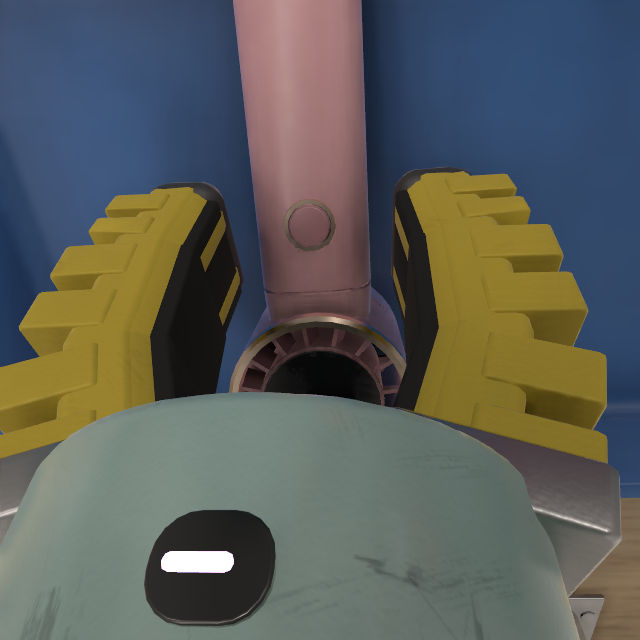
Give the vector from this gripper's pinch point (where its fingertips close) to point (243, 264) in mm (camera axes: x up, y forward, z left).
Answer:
(5, 60, 25)

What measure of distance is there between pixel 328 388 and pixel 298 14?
3.62 inches

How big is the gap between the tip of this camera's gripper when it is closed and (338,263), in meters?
0.014

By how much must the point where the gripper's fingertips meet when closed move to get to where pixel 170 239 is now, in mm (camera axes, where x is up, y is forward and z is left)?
(1, -18, 28)

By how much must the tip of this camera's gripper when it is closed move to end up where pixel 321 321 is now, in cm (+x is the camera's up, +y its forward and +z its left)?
(-1.5, 1.2, -0.3)

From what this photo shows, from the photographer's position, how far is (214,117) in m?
0.153

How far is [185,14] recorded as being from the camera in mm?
140

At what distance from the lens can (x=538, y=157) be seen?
0.155 metres

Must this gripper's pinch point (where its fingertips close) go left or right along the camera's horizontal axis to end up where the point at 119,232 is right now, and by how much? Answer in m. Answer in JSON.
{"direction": "left", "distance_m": 0.039}

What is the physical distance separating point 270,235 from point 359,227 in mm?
23

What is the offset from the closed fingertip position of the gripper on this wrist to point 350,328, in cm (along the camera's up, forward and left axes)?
(-1.7, 1.3, -1.0)

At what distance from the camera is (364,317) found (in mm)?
138

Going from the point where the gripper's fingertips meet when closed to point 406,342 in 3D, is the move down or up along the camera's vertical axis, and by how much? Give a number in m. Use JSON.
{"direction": "down", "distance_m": 0.020}

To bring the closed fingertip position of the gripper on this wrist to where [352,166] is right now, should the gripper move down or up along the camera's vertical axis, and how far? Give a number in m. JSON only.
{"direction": "up", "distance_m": 0.024}

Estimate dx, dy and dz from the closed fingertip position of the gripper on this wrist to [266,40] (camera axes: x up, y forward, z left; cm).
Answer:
(4.9, -0.4, 1.0)

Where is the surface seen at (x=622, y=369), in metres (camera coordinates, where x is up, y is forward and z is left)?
(-0.019, 0.193, -0.119)

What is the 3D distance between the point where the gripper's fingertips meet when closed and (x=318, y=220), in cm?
1.2

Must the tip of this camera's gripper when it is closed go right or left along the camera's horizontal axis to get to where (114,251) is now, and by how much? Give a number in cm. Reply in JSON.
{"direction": "left", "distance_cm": 3.8}

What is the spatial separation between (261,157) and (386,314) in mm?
64

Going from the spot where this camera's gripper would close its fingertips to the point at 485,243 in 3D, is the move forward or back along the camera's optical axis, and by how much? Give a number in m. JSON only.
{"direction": "back", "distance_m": 0.030}
